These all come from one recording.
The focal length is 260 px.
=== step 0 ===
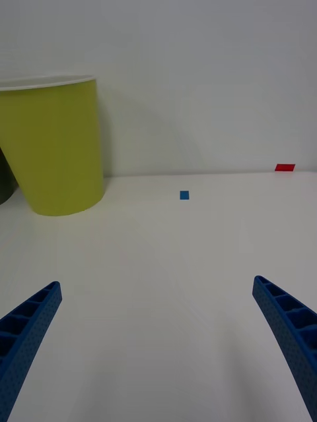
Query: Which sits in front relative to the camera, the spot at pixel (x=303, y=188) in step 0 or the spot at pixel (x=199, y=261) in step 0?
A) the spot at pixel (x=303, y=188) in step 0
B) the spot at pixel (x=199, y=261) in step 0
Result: B)
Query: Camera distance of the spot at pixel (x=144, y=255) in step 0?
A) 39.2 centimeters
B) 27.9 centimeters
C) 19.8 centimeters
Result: A)
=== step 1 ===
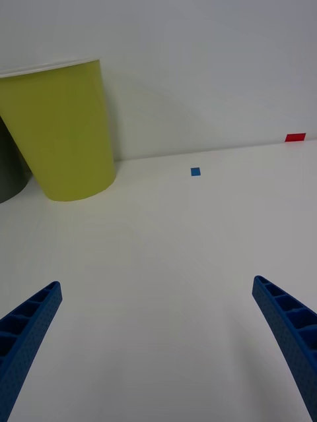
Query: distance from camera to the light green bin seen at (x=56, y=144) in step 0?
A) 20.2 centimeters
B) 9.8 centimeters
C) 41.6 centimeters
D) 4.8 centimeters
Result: C)
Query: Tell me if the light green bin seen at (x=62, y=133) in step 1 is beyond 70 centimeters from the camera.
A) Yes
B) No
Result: B)
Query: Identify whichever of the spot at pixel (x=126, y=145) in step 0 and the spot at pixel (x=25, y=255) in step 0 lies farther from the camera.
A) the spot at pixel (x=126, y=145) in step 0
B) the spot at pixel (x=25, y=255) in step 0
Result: A)
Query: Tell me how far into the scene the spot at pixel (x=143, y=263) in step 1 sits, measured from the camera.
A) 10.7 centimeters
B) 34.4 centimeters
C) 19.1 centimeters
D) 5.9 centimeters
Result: B)
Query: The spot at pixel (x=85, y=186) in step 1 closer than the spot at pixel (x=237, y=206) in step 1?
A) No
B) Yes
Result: A)
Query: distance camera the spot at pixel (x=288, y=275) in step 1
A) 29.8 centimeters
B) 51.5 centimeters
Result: A)
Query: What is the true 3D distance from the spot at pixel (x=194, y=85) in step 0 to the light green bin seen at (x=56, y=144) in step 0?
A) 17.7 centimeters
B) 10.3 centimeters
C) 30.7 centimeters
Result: C)
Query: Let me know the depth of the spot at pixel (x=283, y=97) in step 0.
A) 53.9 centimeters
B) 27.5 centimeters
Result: A)
